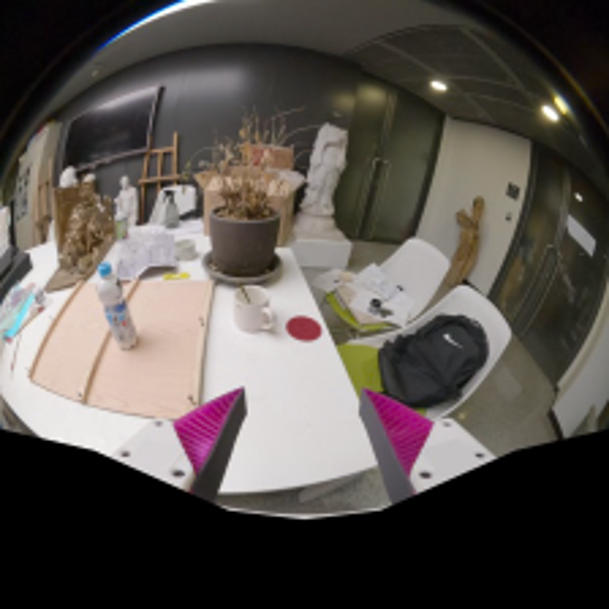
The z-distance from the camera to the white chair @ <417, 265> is 127 centimeters.
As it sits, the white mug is 8 centimeters tall.
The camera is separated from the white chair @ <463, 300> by 87 centimeters.
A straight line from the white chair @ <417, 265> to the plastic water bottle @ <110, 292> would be 140 centimeters long.
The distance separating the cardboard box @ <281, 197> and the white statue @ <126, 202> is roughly 209 centimeters.
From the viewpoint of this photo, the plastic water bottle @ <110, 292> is 34 centimeters away.
